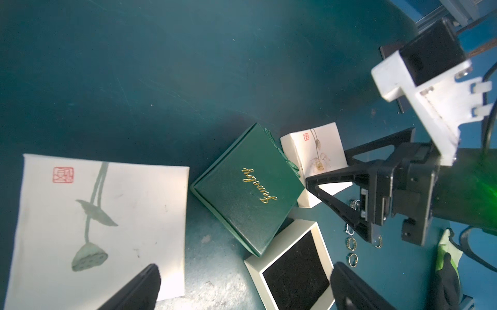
<question>Which way is the lift-off lid box at x=293, y=268 from the fingertips, left or right, and how far in cm?</question>
<answer>4.9 centimetres right</answer>
<question>Along the gripper frame's vertical axis, how far is the lift-off lid box at x=293, y=268 from where the gripper points in cm?</question>
<answer>8.5 centimetres down</answer>
<question>In the direction the gripper is pointing, how far off is the lift-off lid box at x=293, y=268 in cm?</question>
<answer>about 5.3 centimetres</answer>
